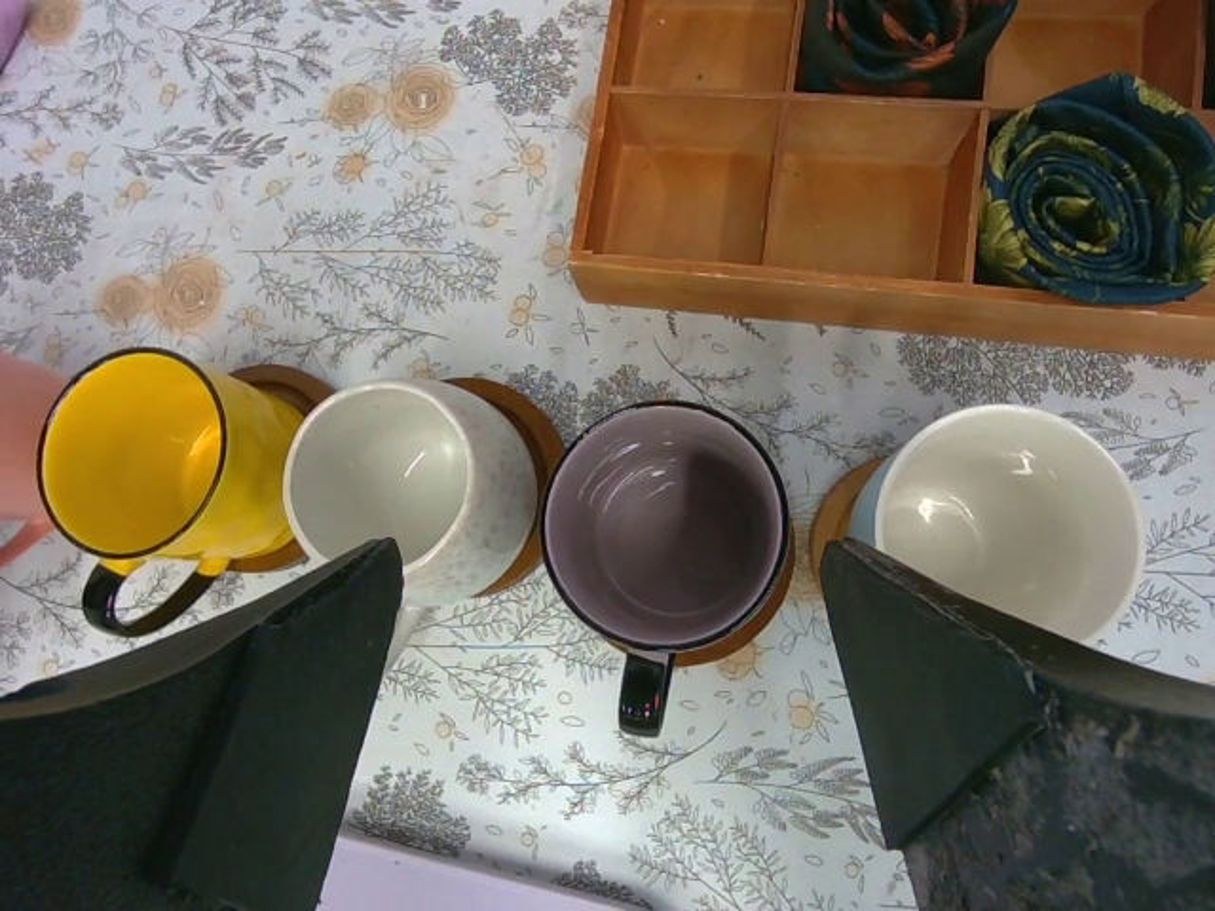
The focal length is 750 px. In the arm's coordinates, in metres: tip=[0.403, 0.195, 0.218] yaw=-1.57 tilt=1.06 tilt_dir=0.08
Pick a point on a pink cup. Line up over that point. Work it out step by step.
Pink cup: at (31, 388)
Going straight down, the gripper lands at: (681, 581)
Error right in the picture ≈ -0.306 m
Error up in the picture ≈ 0.092 m
Picture right, in the arm's axes = (cos(yaw), sin(yaw)) = (cos(-1.57), sin(-1.57)) = (0.001, -1.000)
Picture up, in the arm's axes = (-sin(yaw), cos(yaw)) = (1.000, 0.001)
Move = error right * picture right + error up * picture up = -0.306 * (0.001, -1.000) + 0.092 * (1.000, 0.001) = (0.092, 0.306) m
Goal = tip + move = (0.403, 0.195) + (0.092, 0.306) = (0.495, 0.501) m
Length of the move = sqrt(0.092^2 + 0.306^2) = 0.320 m
Already lined up (within 0.02 m)? 0.320 >= 0.02, so no
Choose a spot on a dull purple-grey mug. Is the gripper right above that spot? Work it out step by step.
Dull purple-grey mug: at (665, 530)
Going straight down, the gripper lands at: (681, 581)
Error right in the picture ≈ -0.007 m
Error up in the picture ≈ 0.024 m
Picture right, in the arm's axes = (cos(yaw), sin(yaw)) = (cos(-1.57), sin(-1.57)) = (0.001, -1.000)
Picture up, in the arm's axes = (-sin(yaw), cos(yaw)) = (1.000, 0.001)
Move = error right * picture right + error up * picture up = -0.007 * (0.001, -1.000) + 0.024 * (1.000, 0.001) = (0.024, 0.007) m
Goal = tip + move = (0.403, 0.195) + (0.024, 0.007) = (0.427, 0.202) m
Length of the move = sqrt(0.024^2 + 0.007^2) = 0.025 m
Lined up (within 0.02 m)? 0.025 >= 0.02, so no
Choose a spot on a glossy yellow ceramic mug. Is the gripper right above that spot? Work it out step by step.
Glossy yellow ceramic mug: at (162, 450)
Going straight down, the gripper lands at: (681, 581)
Error right in the picture ≈ -0.248 m
Error up in the picture ≈ 0.063 m
Picture right, in the arm's axes = (cos(yaw), sin(yaw)) = (cos(-1.57), sin(-1.57)) = (0.001, -1.000)
Picture up, in the arm's axes = (-sin(yaw), cos(yaw)) = (1.000, 0.001)
Move = error right * picture right + error up * picture up = -0.248 * (0.001, -1.000) + 0.063 * (1.000, 0.001) = (0.063, 0.248) m
Goal = tip + move = (0.403, 0.195) + (0.063, 0.248) = (0.466, 0.443) m
Length of the move = sqrt(0.063^2 + 0.248^2) = 0.256 m
Lined up (within 0.02 m)? 0.256 >= 0.02, so no
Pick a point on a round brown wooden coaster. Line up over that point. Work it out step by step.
Round brown wooden coaster: at (534, 426)
Going straight down, the gripper lands at: (681, 581)
Error right in the picture ≈ -0.070 m
Error up in the picture ≈ 0.076 m
Picture right, in the arm's axes = (cos(yaw), sin(yaw)) = (cos(-1.57), sin(-1.57)) = (0.001, -1.000)
Picture up, in the arm's axes = (-sin(yaw), cos(yaw)) = (1.000, 0.001)
Move = error right * picture right + error up * picture up = -0.070 * (0.001, -1.000) + 0.076 * (1.000, 0.001) = (0.076, 0.070) m
Goal = tip + move = (0.403, 0.195) + (0.076, 0.070) = (0.479, 0.265) m
Length of the move = sqrt(0.076^2 + 0.070^2) = 0.103 m
Already lined up (within 0.02 m)? 0.103 >= 0.02, so no
